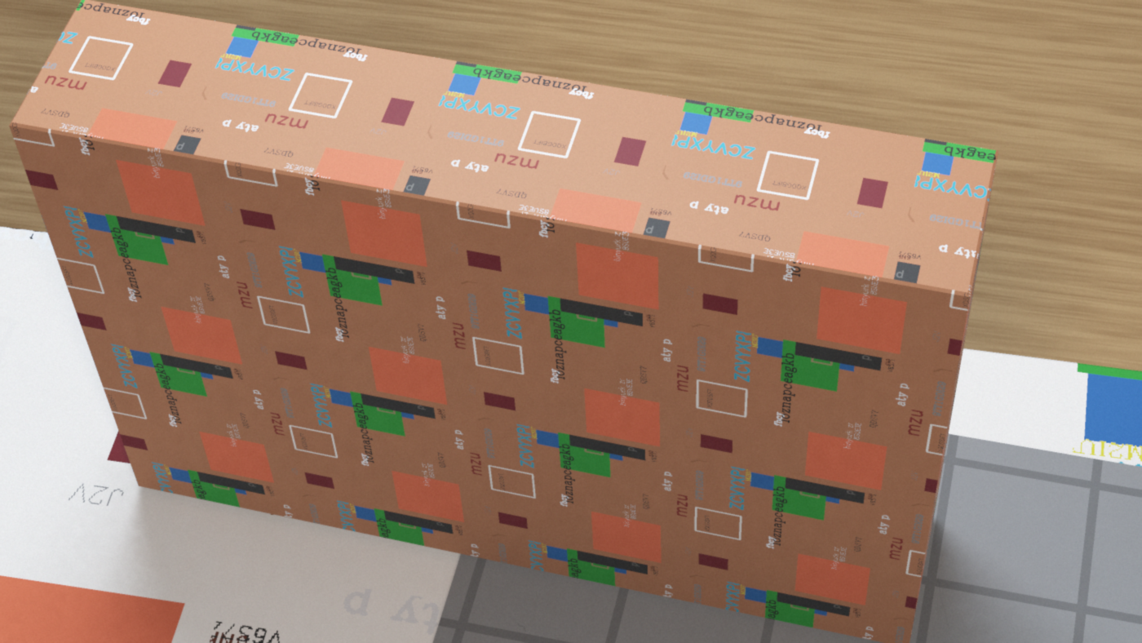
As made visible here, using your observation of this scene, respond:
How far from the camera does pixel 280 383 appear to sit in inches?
28.12

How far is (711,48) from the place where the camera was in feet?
6.17

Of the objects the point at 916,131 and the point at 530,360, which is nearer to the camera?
the point at 530,360

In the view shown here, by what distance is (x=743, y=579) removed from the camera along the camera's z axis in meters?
0.73

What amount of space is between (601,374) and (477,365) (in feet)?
0.14

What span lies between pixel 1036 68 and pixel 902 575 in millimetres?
1220

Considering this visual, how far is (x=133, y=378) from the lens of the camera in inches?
28.97

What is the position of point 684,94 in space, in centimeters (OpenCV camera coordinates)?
(9.8, -19.6, 185.0)

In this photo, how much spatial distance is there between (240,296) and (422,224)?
8.4cm

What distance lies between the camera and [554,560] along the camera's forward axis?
75.8 centimetres

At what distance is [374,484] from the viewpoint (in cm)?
74.9

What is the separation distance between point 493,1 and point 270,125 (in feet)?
4.31

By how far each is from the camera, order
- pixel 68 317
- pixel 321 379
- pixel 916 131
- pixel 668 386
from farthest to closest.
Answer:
pixel 916 131 > pixel 68 317 > pixel 321 379 > pixel 668 386

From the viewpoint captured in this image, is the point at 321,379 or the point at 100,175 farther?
the point at 321,379

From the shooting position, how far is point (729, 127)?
0.63 metres

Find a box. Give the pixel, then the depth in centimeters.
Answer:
[515,309], 64.7 centimeters

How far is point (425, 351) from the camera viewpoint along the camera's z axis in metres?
0.68

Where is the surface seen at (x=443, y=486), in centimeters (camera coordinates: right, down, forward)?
(-4.4, 5.7, 73.9)
